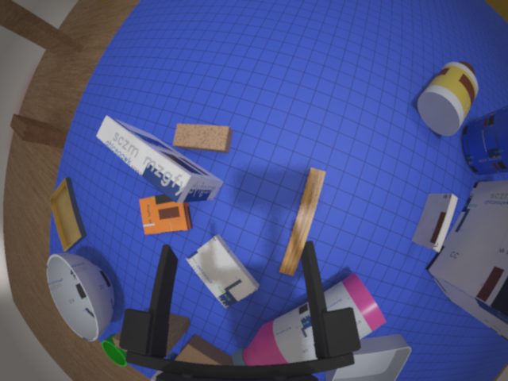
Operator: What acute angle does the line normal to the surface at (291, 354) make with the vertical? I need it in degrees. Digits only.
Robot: 16
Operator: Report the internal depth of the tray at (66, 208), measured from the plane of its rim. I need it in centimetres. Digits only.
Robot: 1.0
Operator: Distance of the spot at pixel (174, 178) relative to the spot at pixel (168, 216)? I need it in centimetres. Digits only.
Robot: 8.6
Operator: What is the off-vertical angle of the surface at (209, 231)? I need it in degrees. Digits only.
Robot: 90
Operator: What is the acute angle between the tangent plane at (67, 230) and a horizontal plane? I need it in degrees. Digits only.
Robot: 0
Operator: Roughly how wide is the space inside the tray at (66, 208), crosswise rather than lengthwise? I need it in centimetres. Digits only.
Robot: 7.3
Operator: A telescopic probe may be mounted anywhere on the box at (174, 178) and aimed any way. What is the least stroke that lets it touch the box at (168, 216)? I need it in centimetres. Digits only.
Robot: 0.8
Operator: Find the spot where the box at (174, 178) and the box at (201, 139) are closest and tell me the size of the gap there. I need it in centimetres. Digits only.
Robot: 0.4
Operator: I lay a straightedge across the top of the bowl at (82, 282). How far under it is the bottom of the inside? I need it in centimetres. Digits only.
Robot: 6.8
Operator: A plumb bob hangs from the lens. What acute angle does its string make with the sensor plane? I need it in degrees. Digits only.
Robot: 81
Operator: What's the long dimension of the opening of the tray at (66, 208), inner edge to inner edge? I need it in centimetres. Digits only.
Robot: 9.9
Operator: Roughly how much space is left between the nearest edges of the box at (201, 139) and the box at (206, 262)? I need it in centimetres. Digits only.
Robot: 8.5
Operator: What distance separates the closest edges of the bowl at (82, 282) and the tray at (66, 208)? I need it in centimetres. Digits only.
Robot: 3.1
